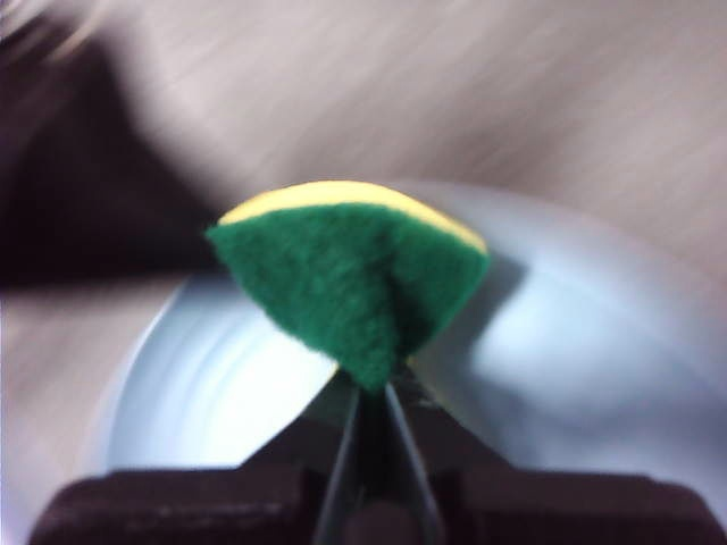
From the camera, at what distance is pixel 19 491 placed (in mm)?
314

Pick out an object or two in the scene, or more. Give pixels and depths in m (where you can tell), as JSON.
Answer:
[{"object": "plate", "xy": [545, 342]}, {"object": "sponge", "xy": [358, 274], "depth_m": 0.121}]

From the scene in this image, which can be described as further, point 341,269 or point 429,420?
point 341,269

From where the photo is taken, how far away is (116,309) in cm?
34.5

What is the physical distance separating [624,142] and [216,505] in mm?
289

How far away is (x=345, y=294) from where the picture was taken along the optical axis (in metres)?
0.119

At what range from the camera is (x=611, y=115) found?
28.8 centimetres

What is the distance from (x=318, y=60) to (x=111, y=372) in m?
0.256

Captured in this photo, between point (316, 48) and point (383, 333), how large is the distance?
0.318 m

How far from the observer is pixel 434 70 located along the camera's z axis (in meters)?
0.336

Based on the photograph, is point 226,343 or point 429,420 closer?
point 429,420

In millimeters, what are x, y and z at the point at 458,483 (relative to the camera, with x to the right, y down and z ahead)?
(10, 25, 61)

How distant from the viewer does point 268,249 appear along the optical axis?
127 mm

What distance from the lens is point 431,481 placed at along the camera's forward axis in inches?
2.91

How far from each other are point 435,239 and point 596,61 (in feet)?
0.784

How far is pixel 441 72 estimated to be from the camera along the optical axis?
1.095ft

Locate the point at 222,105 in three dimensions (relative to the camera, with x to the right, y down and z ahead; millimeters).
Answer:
(-113, -125, 385)
